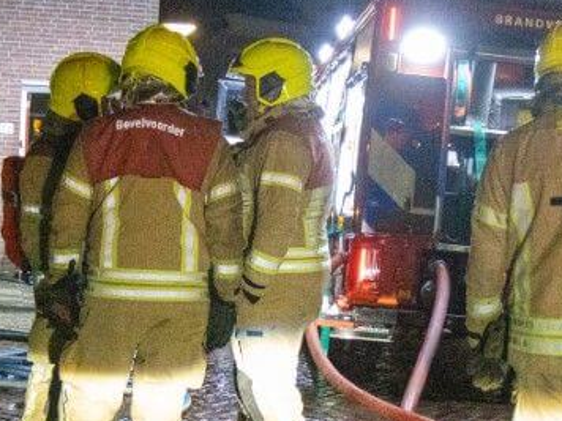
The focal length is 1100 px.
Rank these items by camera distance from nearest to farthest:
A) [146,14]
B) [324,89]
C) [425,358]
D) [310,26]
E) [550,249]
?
1. [550,249]
2. [425,358]
3. [324,89]
4. [146,14]
5. [310,26]

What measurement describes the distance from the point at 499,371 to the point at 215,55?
74.6 ft

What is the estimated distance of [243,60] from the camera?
4945 mm

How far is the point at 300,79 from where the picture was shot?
194 inches

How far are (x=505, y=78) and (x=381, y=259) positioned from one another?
1.90 metres

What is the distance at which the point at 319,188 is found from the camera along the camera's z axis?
4871 mm

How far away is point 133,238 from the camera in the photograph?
4124 millimetres

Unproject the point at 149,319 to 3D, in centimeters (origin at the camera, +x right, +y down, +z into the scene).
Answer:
(-50, 41, 411)

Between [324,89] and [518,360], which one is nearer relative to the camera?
[518,360]

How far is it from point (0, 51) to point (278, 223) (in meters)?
11.0

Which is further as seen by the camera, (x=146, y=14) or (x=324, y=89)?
(x=146, y=14)

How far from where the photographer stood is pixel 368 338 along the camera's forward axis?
24.6ft

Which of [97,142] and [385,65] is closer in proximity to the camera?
[97,142]

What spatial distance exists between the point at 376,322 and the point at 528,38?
7.45ft

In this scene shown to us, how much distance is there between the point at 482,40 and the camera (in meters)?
7.79

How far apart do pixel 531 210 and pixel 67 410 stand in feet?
6.09

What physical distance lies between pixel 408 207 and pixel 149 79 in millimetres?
3583

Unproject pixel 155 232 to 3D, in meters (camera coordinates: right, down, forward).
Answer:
(-0.48, 0.08, 4.13)

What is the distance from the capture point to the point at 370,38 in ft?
26.1

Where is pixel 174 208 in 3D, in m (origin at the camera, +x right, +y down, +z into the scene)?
(-0.41, -0.01, 4.15)

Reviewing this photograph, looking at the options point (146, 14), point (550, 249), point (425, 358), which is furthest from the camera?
point (146, 14)

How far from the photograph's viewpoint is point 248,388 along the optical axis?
4.81 metres

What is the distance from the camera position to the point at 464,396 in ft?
25.6
